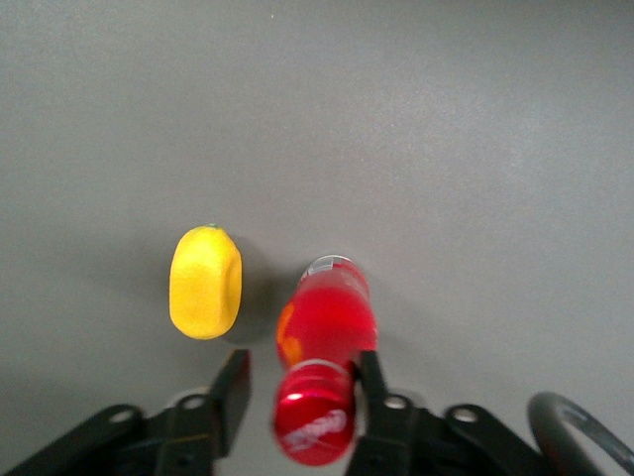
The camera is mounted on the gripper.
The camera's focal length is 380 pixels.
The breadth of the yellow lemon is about 1.9 inches.
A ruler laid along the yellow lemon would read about 3.0 inches.
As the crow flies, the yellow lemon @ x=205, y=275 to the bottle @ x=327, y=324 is 4.5 inches.
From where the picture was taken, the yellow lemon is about 9.5 inches away.
